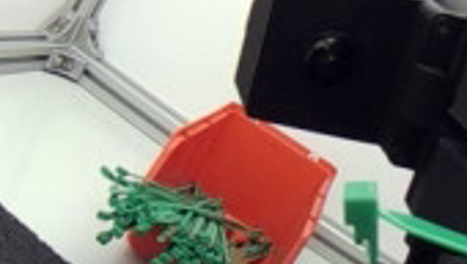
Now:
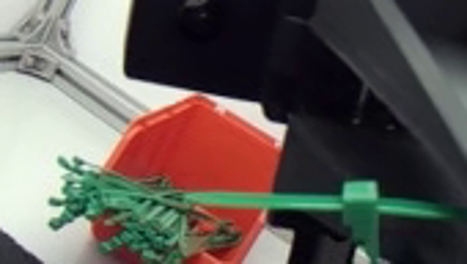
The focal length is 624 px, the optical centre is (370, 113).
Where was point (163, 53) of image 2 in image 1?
[287, 94]
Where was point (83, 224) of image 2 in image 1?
[126, 235]
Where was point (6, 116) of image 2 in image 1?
[36, 118]
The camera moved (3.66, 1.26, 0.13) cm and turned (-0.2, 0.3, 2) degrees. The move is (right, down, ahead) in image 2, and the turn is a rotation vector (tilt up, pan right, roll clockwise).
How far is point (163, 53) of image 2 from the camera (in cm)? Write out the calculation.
Same point in image 1: (287, 94)
Lens distortion: too large to triangulate
Estimated depth ≈ 17.3 cm
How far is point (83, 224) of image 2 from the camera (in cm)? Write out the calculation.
Same point in image 1: (126, 235)
Lens distortion: too large to triangulate
Estimated depth ≈ 53.9 cm
